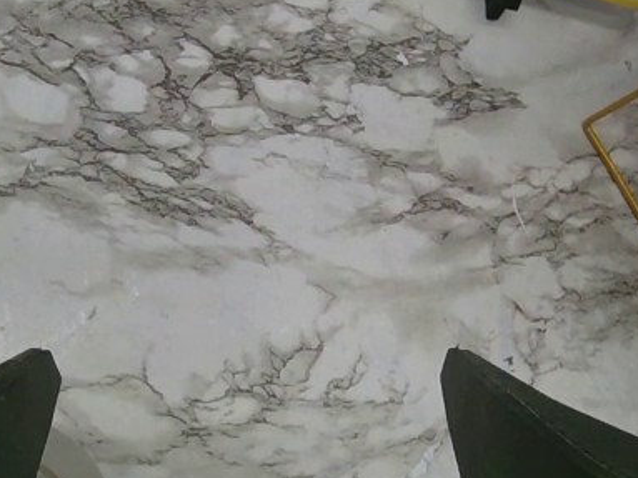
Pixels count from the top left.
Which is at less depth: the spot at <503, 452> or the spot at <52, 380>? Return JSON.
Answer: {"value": "spot at <503, 452>"}
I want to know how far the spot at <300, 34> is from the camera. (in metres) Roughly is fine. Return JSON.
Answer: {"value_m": 0.39}
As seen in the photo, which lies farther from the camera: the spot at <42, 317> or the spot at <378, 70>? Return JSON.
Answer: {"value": "spot at <378, 70>"}
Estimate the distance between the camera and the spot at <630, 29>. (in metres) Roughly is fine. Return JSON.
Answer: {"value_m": 0.50}
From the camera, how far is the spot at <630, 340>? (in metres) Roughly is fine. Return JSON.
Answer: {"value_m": 0.43}
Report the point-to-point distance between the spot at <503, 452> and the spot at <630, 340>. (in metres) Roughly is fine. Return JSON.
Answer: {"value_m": 0.36}
